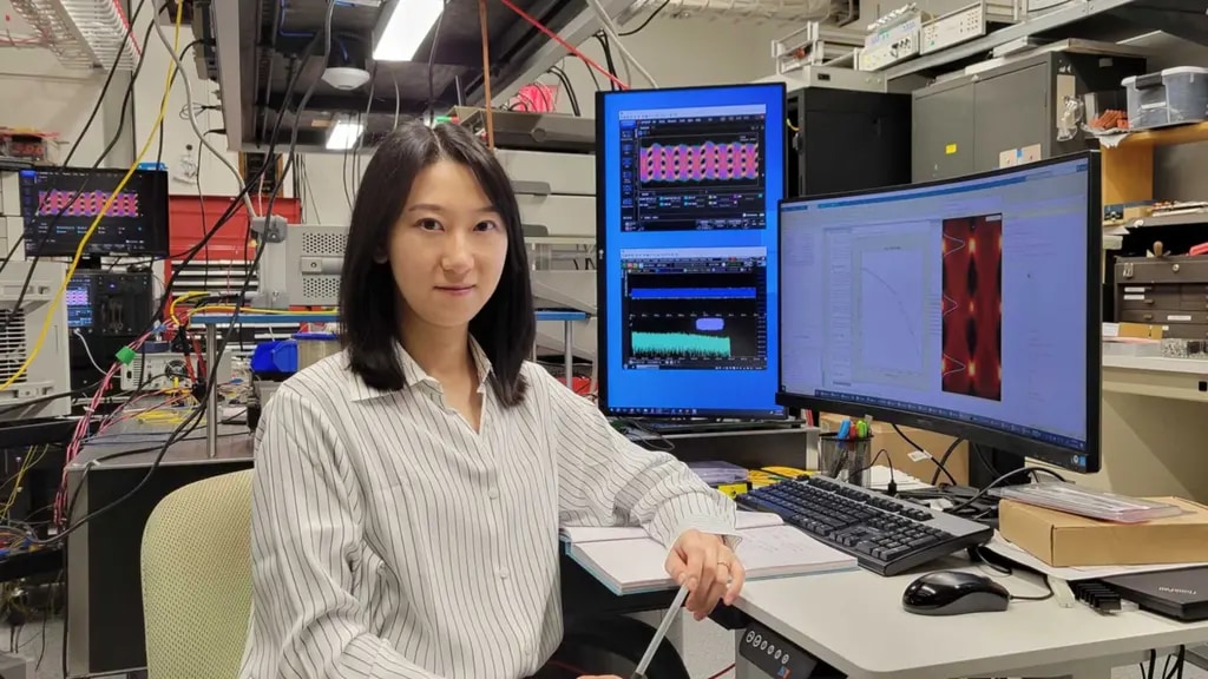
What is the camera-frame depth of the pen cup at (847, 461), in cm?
147.2
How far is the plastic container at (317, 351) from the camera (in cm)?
175.9
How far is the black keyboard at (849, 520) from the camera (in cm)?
112.5
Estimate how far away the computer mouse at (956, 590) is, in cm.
88.3
